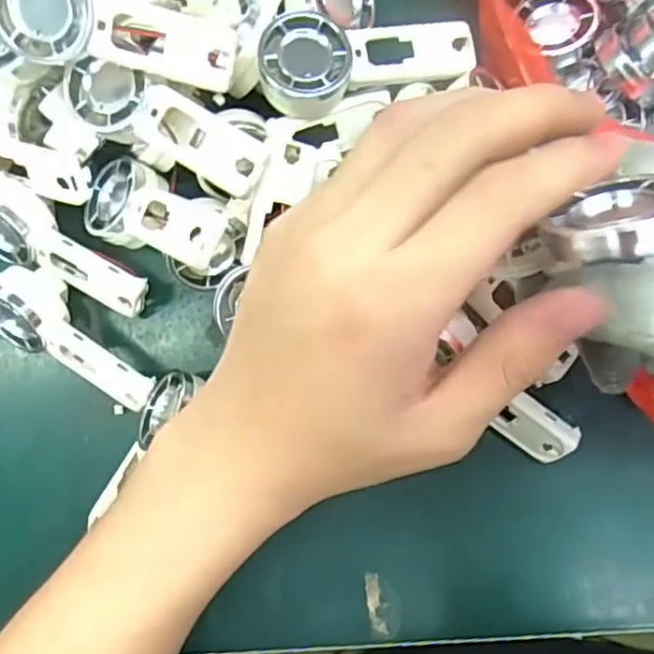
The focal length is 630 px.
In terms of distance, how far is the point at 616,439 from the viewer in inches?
10.73

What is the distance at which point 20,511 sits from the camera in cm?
32.2

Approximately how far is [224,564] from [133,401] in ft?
0.38

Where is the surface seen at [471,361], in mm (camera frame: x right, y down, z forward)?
(40, 10, 172)

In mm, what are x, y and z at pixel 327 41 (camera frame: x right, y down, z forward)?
(0, -118, 261)

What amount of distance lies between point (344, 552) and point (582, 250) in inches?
7.52

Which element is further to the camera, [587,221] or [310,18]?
[310,18]

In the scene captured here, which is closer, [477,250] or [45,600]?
[477,250]

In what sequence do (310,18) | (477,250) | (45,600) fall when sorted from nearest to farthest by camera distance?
(477,250) → (45,600) → (310,18)

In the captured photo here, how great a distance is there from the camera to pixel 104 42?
0.815 ft

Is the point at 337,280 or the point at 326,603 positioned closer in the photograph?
the point at 337,280

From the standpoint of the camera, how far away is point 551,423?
261 mm

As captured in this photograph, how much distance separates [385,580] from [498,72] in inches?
9.32

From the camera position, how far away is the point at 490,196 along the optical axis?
0.520 ft

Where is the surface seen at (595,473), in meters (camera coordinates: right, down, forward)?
(0.118, 0.065, 0.274)

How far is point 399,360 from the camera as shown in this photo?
0.16m

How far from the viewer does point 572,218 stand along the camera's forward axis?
169 millimetres

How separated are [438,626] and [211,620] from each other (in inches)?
4.33

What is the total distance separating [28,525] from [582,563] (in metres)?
0.27

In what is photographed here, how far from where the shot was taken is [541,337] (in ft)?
0.54

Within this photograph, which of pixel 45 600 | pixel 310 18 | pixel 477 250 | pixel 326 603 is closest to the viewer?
pixel 477 250

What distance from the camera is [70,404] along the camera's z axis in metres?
0.32

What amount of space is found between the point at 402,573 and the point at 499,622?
0.05m
